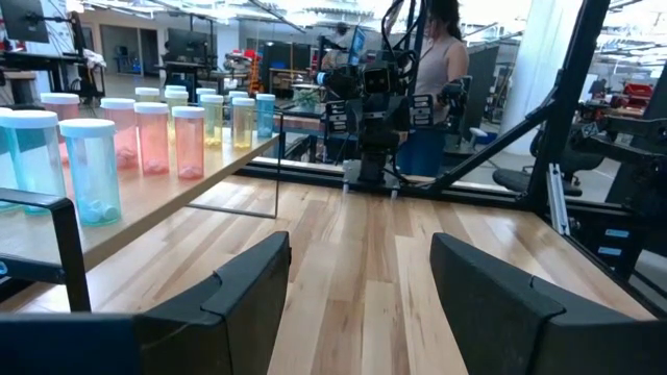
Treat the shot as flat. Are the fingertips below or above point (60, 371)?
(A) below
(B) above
(B) above
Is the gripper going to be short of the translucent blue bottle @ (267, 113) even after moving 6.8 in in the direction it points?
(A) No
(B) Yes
(B) Yes
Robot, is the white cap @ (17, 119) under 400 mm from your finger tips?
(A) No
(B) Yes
(B) Yes
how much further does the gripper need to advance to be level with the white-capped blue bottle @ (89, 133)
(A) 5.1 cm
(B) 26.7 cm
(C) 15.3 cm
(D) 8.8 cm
(D) 8.8 cm
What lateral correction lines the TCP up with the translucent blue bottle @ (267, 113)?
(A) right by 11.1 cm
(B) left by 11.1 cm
(B) left by 11.1 cm
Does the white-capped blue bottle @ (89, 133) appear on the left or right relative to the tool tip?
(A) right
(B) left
(B) left
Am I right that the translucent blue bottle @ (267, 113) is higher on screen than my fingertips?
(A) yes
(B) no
(A) yes
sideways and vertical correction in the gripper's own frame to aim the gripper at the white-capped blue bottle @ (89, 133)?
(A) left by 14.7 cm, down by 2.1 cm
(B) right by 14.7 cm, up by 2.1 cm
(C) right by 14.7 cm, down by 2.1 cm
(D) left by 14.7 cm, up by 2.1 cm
(D) left by 14.7 cm, up by 2.1 cm
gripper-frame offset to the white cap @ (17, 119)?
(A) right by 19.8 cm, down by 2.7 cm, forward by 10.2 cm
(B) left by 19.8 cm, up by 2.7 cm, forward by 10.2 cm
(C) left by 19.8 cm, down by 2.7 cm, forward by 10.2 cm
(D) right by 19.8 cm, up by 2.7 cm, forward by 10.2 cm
(B) left by 19.8 cm, up by 2.7 cm, forward by 10.2 cm
